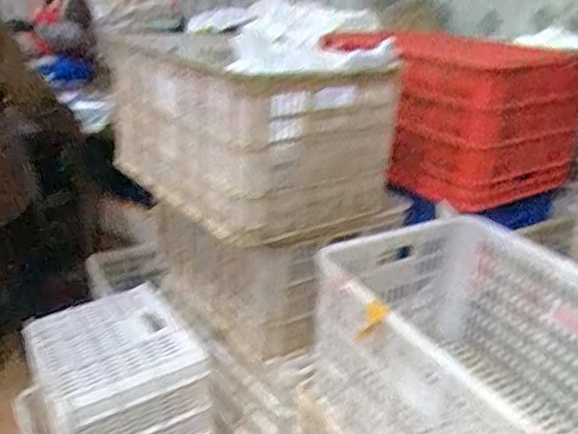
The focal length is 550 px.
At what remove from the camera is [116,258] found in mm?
2201

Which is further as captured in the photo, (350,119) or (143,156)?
(143,156)

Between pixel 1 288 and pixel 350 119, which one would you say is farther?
pixel 1 288

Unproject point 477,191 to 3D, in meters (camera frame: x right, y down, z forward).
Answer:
(0.436, -0.059, 1.277)

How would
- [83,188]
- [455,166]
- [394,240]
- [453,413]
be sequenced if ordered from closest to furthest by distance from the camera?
1. [453,413]
2. [394,240]
3. [455,166]
4. [83,188]

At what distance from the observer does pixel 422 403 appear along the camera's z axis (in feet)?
2.73

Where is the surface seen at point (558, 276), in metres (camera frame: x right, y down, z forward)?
(0.518, 0.114, 1.060)

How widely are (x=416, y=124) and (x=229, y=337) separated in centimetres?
66.2

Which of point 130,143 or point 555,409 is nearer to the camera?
point 555,409

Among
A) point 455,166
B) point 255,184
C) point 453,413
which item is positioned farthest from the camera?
point 455,166

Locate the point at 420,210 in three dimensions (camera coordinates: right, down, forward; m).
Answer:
(0.312, -0.015, 1.310)

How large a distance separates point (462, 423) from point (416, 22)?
183.6 cm

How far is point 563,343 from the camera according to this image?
106.4 cm

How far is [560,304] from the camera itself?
106.3 cm

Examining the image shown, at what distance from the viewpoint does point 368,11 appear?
239.3 cm

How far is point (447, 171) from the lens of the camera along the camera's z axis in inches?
50.18

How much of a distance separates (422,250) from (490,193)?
263 millimetres

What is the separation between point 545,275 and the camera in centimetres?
108.4

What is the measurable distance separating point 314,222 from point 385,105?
11.26 inches

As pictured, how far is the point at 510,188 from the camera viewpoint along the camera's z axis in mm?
1301

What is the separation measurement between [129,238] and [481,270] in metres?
1.37

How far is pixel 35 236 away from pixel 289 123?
57.05 inches

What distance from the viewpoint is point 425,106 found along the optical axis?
1229 millimetres
